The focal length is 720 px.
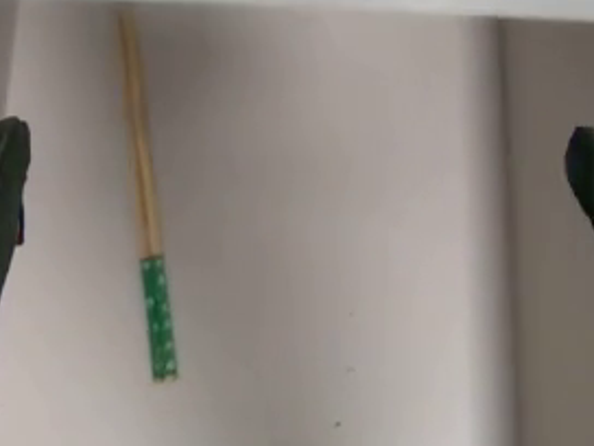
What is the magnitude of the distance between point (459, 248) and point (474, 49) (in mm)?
117

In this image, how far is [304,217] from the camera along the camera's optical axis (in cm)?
41.0

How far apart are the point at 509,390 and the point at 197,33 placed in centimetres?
27.3

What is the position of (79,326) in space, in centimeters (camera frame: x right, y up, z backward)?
(-12.1, -5.7, -39.4)

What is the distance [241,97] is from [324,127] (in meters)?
0.052

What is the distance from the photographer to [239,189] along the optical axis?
40.8cm

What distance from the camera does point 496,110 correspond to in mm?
420

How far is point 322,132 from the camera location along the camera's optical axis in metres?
0.416

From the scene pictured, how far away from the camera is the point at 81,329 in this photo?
1.291ft

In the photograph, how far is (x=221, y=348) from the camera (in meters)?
0.397

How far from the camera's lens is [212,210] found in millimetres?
406

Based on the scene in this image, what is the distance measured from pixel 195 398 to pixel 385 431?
0.349ft

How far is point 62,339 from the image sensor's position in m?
0.392

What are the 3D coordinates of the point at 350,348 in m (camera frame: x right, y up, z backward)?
(0.029, -0.069, -0.406)

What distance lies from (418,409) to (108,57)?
270mm

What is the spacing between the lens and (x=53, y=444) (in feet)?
1.267

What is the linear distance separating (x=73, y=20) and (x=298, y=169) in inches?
6.46

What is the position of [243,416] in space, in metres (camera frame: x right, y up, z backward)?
(-0.030, -0.104, -0.396)
